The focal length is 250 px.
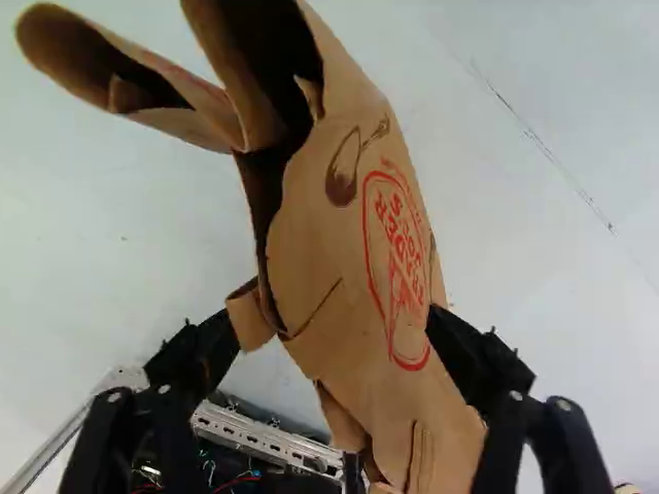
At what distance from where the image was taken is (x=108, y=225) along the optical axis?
39.0cm

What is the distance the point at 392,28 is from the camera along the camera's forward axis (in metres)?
0.30

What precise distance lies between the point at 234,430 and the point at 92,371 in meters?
0.34

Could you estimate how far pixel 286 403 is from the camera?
21.43 inches

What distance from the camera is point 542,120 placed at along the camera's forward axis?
336 millimetres

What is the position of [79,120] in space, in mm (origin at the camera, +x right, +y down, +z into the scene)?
(-360, -192, 329)

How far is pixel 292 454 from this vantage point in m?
0.50

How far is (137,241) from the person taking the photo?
15.77 inches

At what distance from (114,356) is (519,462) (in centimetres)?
67.5

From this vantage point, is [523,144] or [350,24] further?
[523,144]

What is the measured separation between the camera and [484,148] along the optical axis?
1.149ft

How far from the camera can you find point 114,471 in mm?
90

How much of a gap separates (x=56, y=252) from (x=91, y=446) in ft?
1.69

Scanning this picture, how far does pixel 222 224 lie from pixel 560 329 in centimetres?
64.9

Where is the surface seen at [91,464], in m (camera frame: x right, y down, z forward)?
(-0.083, 0.069, 0.078)

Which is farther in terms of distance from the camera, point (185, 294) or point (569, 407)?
point (185, 294)

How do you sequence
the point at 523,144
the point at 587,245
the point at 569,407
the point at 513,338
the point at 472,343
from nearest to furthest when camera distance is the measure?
the point at 569,407, the point at 472,343, the point at 523,144, the point at 587,245, the point at 513,338

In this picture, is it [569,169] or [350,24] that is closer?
[350,24]

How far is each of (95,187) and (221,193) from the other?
194 millimetres

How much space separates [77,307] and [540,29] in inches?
33.45

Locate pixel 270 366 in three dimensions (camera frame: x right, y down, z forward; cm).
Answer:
(-13.9, 22.2, 50.3)

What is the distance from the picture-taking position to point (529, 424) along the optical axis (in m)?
0.10

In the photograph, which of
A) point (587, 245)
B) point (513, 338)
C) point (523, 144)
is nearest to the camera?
point (523, 144)
